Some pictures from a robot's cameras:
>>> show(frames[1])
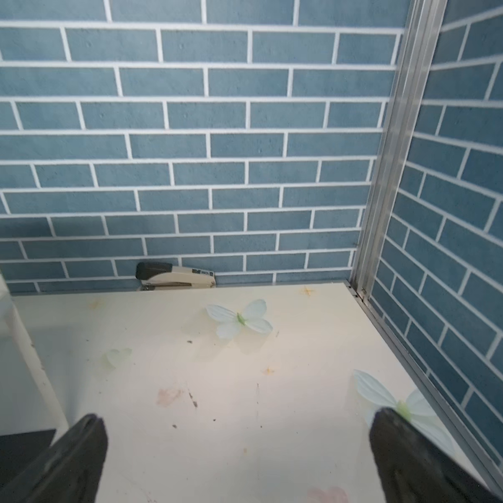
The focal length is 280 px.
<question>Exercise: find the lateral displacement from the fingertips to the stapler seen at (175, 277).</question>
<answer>left by 10.3cm</answer>
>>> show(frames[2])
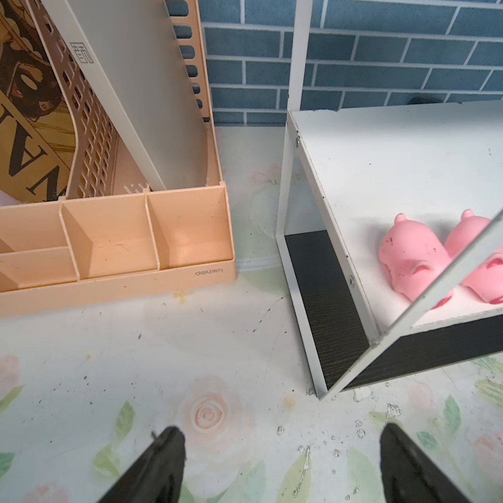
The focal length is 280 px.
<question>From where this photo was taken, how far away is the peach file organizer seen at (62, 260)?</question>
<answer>29.2cm</answer>
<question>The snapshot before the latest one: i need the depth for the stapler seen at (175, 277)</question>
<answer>51.7cm</answer>
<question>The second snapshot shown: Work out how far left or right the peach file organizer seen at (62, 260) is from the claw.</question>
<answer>left by 22.6cm</answer>
